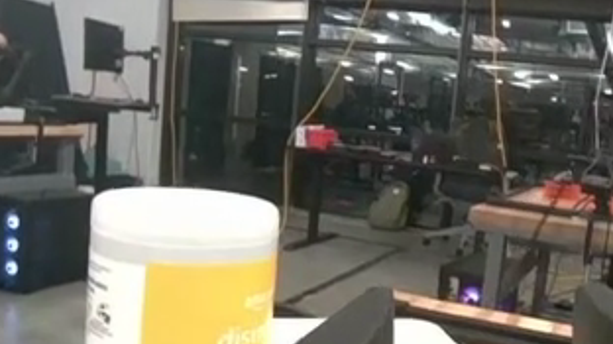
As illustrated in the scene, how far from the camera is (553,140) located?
440.6 cm

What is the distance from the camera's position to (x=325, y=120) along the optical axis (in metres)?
5.250

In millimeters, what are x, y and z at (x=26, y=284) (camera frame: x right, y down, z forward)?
(-1480, 614, 3765)

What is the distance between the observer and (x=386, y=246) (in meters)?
4.981

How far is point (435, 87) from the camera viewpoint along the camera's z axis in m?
4.878

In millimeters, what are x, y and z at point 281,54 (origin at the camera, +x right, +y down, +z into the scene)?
(-173, -970, 5447)

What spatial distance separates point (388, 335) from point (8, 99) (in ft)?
13.196

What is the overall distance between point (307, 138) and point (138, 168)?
1.361 meters

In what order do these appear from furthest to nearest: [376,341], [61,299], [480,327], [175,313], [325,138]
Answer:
[325,138] > [61,299] > [480,327] > [175,313] > [376,341]

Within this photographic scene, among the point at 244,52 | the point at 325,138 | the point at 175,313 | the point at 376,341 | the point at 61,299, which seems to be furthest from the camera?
the point at 244,52

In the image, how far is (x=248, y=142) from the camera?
5503 mm

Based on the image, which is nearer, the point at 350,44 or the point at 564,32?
the point at 564,32

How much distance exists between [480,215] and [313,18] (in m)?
3.542

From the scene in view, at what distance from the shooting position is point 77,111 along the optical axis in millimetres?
3925

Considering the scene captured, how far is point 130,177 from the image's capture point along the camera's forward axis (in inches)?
207.14

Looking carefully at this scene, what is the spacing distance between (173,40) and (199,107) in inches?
25.43

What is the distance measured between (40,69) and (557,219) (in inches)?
118.95

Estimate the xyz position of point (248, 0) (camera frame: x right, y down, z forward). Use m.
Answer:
(-0.452, -1.435, 5.616)

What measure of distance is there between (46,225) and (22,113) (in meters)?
0.614

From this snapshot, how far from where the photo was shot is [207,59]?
18.724 ft

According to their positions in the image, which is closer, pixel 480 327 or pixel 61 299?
pixel 480 327

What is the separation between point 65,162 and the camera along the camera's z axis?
3.973m
